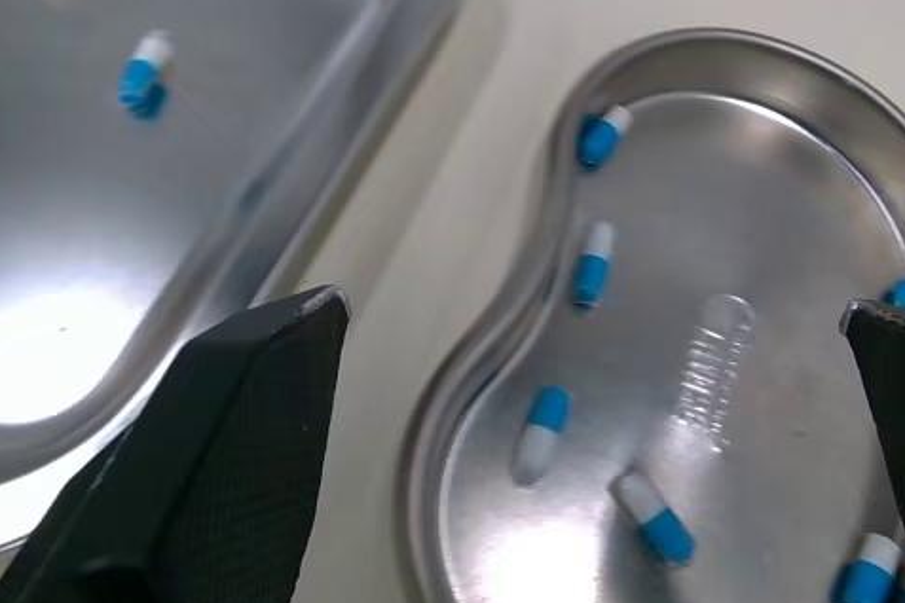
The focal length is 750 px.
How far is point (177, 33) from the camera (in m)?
0.212
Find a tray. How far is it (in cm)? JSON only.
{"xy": [767, 182], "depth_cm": 22.2}
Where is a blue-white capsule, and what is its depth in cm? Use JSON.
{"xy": [659, 524], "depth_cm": 16.1}
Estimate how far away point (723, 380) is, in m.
0.191
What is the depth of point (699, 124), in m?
0.225
